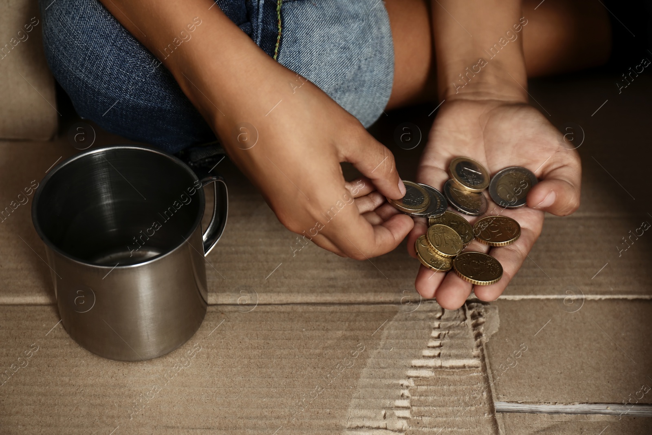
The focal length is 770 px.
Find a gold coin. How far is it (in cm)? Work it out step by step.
Pixel: (478, 268)
Edges: (452, 261), (502, 274)
Size in pixels = √((502 − 452)² + (274 − 261)²) = 52 px
True size ≈ 2.3 cm
Distance from the camera = focal length × true size ÷ size in pixels = 770 × 2.3 ÷ 52 = 34.1 cm
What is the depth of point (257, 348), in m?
0.365
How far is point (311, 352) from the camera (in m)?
0.363
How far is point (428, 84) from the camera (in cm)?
47.2
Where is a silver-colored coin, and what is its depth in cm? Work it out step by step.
Pixel: (512, 186)
Edges: (492, 199), (532, 173)
Size in pixels = √((532 − 492)² + (199 − 173)²) = 48 px
True size ≈ 2.3 cm
Distance from the camera = focal length × true size ÷ size in pixels = 770 × 2.3 ÷ 48 = 36.9 cm
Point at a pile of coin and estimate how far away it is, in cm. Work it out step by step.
Pixel: (457, 226)
Edges: (424, 265), (513, 166)
Size in pixels = √((513 − 424)² + (265 − 166)²) = 133 px
True size ≈ 6.3 cm
Distance from the camera = focal length × true size ÷ size in pixels = 770 × 6.3 ÷ 133 = 36.5 cm
